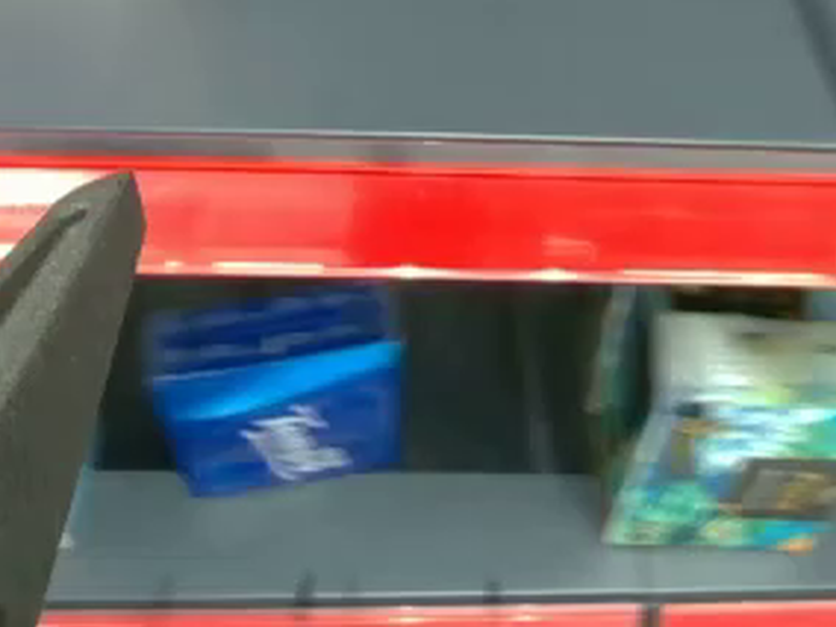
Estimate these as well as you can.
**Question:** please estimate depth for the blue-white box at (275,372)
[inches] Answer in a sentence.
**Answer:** The depth is 22.8 in.

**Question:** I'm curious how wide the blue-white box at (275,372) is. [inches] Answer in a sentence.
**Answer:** That'd be about 5.8 in.

